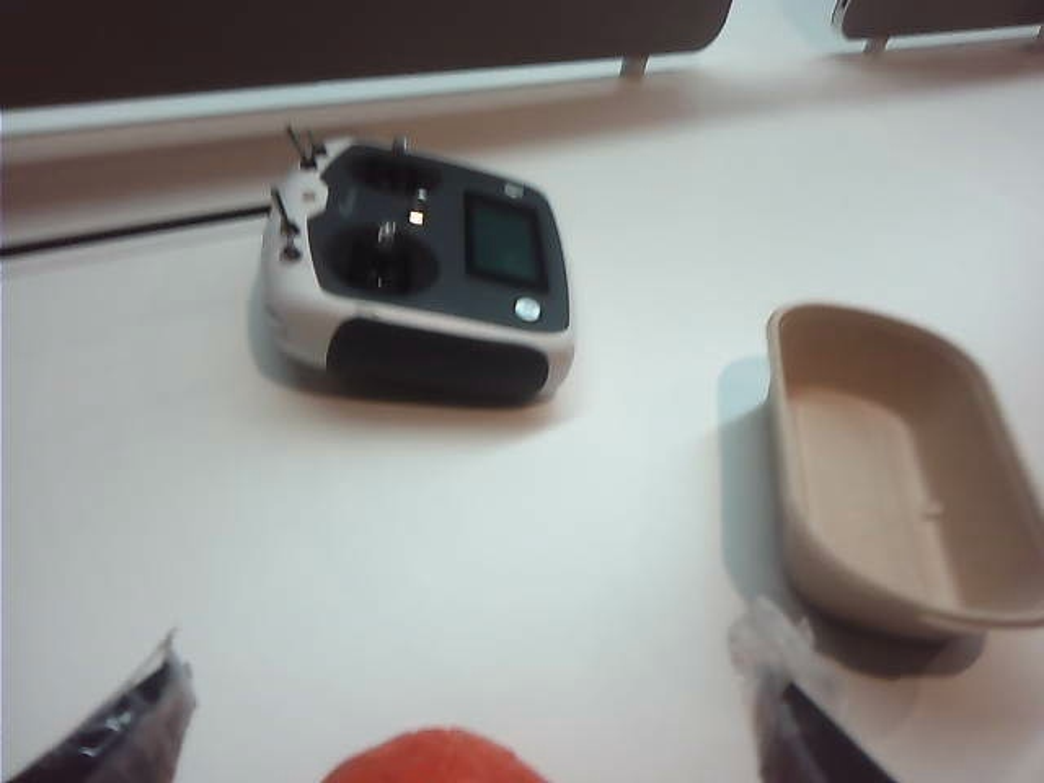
I'm curious how wide the white-and-black handheld controller is.
0.148 meters.
distance camera the white-and-black handheld controller
0.349 meters.
